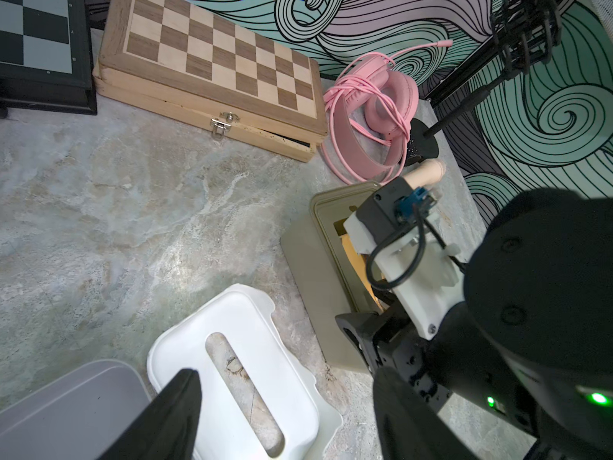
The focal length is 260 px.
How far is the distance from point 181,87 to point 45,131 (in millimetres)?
144

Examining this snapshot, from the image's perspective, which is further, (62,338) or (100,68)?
(100,68)

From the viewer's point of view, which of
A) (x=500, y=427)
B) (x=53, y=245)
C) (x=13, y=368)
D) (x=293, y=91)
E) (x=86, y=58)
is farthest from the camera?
(x=500, y=427)

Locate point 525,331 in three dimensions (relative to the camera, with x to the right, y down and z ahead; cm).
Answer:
(7.7, 3.3, 9.6)

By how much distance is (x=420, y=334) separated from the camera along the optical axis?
185 mm

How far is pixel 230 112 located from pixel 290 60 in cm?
14.7

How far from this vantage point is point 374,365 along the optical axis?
7.99 inches

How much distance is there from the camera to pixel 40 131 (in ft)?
0.801

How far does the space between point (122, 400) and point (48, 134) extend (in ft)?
0.847

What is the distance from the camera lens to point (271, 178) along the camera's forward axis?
0.373 meters

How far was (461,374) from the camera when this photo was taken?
0.568 feet

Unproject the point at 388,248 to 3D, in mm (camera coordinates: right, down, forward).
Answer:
(57, 13, 187)

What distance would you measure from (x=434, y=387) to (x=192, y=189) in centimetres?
30.1

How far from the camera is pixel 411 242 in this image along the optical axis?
0.189 metres

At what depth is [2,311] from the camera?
7.48 inches

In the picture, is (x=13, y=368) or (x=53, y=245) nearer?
(x=13, y=368)

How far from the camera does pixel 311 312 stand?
0.319 m
